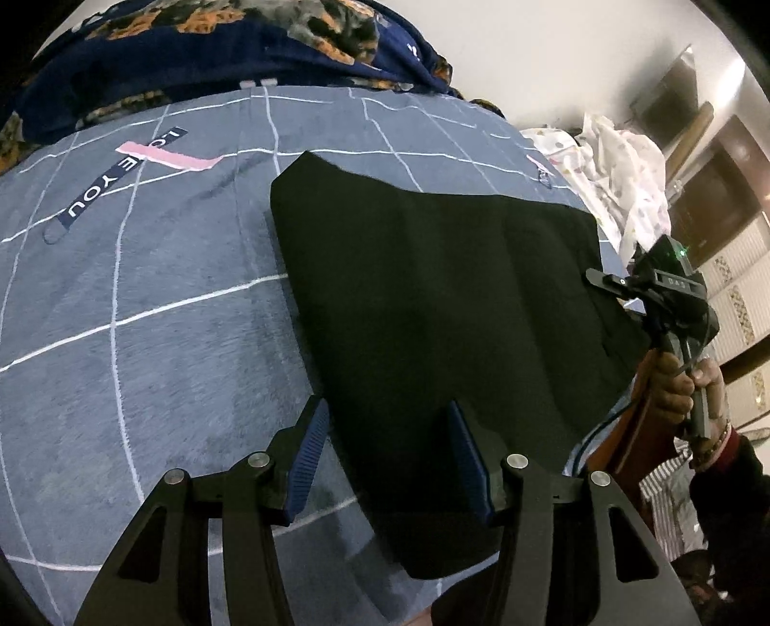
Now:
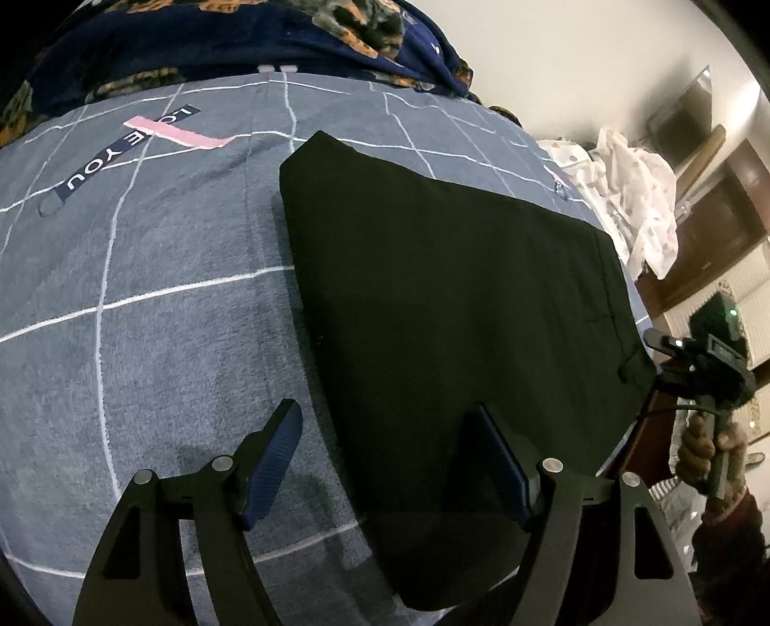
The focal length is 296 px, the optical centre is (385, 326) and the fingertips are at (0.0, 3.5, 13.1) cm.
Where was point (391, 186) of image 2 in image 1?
[373, 198]
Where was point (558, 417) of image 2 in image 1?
[538, 399]
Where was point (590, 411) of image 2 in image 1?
[573, 393]
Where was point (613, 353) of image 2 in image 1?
[595, 328]
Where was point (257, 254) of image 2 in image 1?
[251, 266]
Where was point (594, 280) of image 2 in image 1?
[576, 263]
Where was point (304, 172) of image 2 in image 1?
[292, 190]
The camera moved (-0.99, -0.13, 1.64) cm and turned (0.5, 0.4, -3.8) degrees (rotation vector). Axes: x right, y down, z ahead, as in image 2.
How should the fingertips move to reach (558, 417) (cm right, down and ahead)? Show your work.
In image 1: (538, 399)
Lens distortion: too large to triangulate
Depth ≈ 13.6 cm
Right of the camera ≈ 9.5 cm
Down from the camera ≈ 5.0 cm
Offset = (right, down, depth) - fingertips = (9.5, 5.0, 13.6) - (0.0, 3.5, 13.1) = (9.5, 1.5, 0.5) cm
Is that point where the fingertips would close? no
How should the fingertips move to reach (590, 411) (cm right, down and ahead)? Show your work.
In image 1: (573, 393)
Lens distortion: too large to triangulate
Depth ≈ 15.1 cm
Right of the camera ≈ 13.2 cm
Down from the camera ≈ 5.5 cm
Offset = (right, down, depth) - fingertips = (13.2, 5.5, 15.1) - (0.0, 3.5, 13.1) = (13.2, 2.0, 2.0) cm
Is that point where the fingertips would close? no
